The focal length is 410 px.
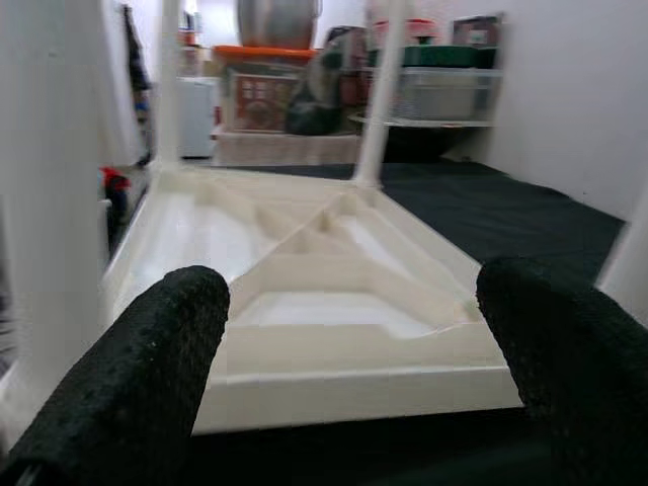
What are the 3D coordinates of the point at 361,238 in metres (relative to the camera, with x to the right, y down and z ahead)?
(0.042, -0.003, 0.516)

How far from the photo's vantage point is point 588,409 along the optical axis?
0.219 feet

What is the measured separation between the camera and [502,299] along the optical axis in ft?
0.299

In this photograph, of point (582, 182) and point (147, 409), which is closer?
point (147, 409)

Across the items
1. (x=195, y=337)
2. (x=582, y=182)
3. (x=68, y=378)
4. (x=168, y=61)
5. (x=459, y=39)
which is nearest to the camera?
(x=68, y=378)

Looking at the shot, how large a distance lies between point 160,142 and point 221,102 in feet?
2.655

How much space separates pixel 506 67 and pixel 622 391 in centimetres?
112.0

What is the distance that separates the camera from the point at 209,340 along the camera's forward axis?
0.090m

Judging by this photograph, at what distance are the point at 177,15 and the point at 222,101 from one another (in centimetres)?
81.6

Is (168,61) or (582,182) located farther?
(582,182)

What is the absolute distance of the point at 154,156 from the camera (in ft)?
1.828

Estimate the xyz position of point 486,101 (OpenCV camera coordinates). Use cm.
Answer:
(40.3, -35.5, 105.5)

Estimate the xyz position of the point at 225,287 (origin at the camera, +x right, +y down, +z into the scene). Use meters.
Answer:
(-0.025, 0.011, 0.102)

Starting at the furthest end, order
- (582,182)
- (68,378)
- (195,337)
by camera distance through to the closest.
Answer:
(582,182) → (195,337) → (68,378)

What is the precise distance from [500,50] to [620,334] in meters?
1.149

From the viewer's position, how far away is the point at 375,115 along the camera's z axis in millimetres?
639

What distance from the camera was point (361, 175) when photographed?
67.6 centimetres

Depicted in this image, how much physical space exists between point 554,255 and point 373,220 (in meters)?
0.247

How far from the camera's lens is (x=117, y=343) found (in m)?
0.064

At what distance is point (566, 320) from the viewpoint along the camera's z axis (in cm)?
7.1

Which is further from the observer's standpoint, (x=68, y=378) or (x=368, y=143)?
(x=368, y=143)

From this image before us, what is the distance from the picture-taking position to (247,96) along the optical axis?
1.285 metres

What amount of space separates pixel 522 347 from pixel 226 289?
6.9 cm
